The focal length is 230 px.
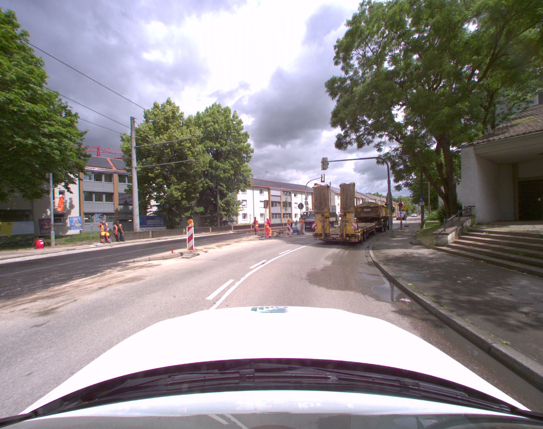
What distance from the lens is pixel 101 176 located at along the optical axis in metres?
28.4

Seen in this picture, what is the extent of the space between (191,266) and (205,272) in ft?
4.52

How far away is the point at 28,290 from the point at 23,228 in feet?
60.1

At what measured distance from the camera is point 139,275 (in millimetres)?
6281

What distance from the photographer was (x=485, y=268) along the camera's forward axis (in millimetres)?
5879

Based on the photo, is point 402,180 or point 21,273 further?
point 402,180

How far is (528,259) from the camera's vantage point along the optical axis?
5805mm

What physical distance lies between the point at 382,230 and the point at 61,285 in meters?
23.3

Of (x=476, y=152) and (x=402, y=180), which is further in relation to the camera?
(x=402, y=180)

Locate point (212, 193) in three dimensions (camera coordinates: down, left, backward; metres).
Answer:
(-2.83, 8.32, -31.47)

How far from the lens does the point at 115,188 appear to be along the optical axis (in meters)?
29.3

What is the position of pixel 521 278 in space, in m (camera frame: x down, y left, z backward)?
(1.35, -5.30, -4.93)

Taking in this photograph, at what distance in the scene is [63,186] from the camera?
22386mm

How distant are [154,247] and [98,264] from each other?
487 cm

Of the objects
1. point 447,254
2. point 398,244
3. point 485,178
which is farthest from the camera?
point 485,178

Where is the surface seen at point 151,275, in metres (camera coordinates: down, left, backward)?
(1.68, 3.38, -6.23)

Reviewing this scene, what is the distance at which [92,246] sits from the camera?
44.8 ft

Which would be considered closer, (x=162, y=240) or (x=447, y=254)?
(x=447, y=254)

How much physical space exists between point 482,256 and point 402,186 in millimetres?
8454

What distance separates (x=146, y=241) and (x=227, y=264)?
1179 centimetres

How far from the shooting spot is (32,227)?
1719 centimetres

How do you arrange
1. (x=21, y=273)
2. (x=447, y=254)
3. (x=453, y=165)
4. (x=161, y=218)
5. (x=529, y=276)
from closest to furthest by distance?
1. (x=529, y=276)
2. (x=21, y=273)
3. (x=447, y=254)
4. (x=453, y=165)
5. (x=161, y=218)

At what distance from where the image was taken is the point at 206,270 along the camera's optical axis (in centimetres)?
683
